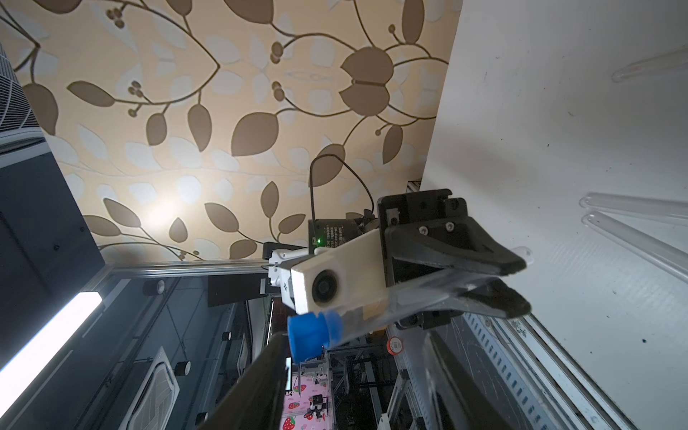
The depth of the blue stopper at (310, 335) is 9.5 centimeters.
To grasp the blue stopper at (310, 335), the jaws have to slide left.
In the eye-in-hand camera, the up/down gap between the gripper's aim and the blue stopper at (310, 335) is 0.4 centimeters up.
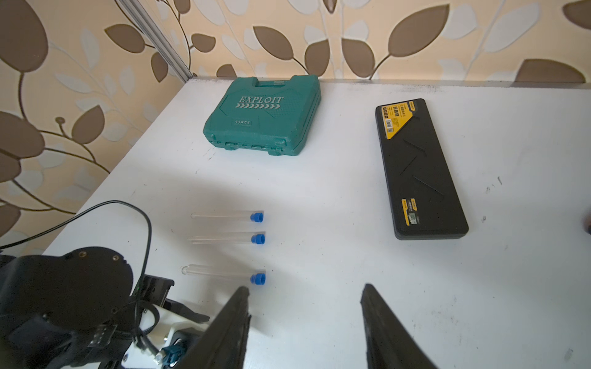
The depth of the blue stopper at (258, 279) is 33.4 centimeters.
To grasp the blue stopper at (258, 279), the jaws have to slide left.
